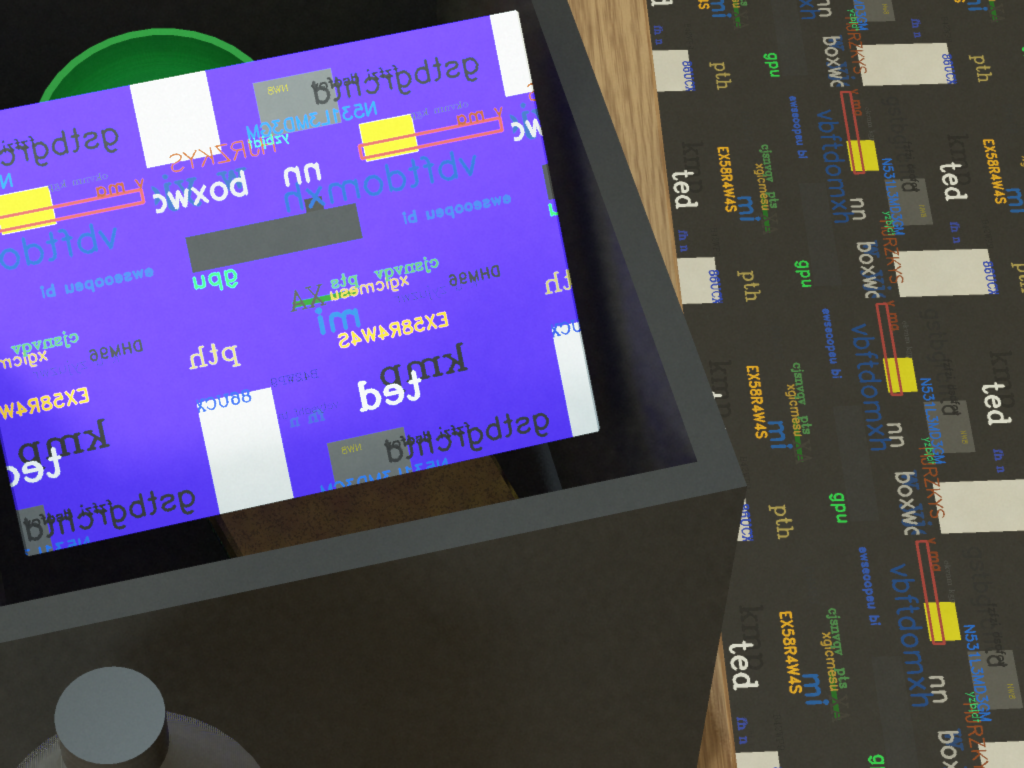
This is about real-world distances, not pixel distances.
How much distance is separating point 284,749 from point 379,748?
3.7 cm

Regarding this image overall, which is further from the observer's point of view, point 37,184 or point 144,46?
point 144,46

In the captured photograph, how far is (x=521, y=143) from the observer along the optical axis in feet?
3.234

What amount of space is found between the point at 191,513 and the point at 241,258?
0.090 meters

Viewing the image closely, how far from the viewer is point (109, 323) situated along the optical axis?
3.166 feet

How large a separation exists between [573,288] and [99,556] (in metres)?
0.235

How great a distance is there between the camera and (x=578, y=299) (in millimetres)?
1065

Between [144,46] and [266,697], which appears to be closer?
[266,697]

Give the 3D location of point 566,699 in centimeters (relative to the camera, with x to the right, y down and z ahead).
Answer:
(2.0, 11.4, 101.0)

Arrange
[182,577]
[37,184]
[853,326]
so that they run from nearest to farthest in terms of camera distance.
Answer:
[182,577] < [37,184] < [853,326]

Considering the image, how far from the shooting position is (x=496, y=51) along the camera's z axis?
98.2cm

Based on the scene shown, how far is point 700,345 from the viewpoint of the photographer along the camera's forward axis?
7.828ft

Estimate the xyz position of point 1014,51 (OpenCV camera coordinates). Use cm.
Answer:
(46.4, -30.7, 258.9)

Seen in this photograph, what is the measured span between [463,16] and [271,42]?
3.94 inches

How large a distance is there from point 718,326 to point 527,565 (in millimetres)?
1487

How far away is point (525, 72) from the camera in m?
0.984

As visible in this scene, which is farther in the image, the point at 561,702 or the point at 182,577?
the point at 561,702

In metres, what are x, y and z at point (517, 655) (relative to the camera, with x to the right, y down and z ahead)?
(0.002, 0.094, 0.974)

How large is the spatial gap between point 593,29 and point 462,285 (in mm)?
373

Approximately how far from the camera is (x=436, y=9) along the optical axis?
1.247 meters

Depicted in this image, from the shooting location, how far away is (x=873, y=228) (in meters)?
2.464

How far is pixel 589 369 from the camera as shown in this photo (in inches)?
42.15

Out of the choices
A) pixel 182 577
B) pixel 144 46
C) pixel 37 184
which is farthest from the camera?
pixel 144 46
